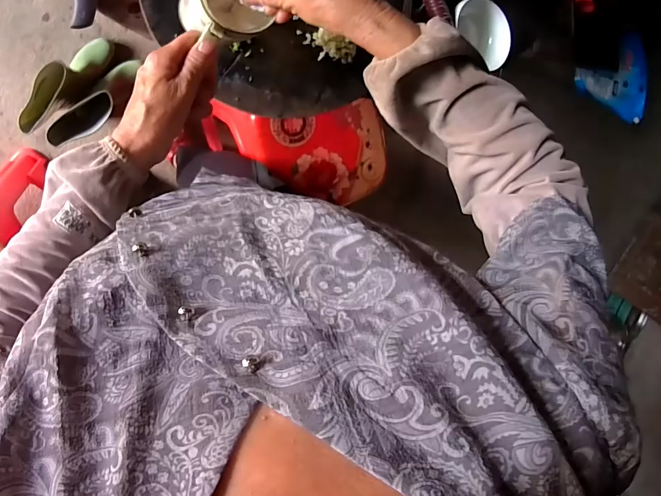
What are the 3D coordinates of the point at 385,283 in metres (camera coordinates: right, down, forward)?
(0.031, 0.020, 0.239)

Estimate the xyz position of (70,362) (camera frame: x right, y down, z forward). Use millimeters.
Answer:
(-131, 63, 185)

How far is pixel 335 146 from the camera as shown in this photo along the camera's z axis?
88.6 centimetres

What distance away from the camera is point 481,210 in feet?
1.101

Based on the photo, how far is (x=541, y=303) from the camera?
0.245 m

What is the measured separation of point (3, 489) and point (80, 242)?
212 millimetres

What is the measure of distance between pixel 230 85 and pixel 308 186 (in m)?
0.418

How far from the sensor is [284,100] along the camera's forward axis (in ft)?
1.728

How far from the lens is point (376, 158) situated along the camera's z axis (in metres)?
0.928

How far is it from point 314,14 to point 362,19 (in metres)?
0.038

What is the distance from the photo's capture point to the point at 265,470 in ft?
0.531

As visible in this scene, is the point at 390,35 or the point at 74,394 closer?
the point at 74,394

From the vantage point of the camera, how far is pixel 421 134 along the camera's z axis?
366mm

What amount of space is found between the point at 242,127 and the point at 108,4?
44.5 centimetres

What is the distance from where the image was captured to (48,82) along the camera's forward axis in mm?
745

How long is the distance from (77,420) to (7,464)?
4.4 cm

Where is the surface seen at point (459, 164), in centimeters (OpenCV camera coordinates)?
(11.4, -6.9, 35.2)

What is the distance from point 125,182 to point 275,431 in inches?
9.19

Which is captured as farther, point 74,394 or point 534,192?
point 534,192

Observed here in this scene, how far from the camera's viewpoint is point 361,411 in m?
0.190
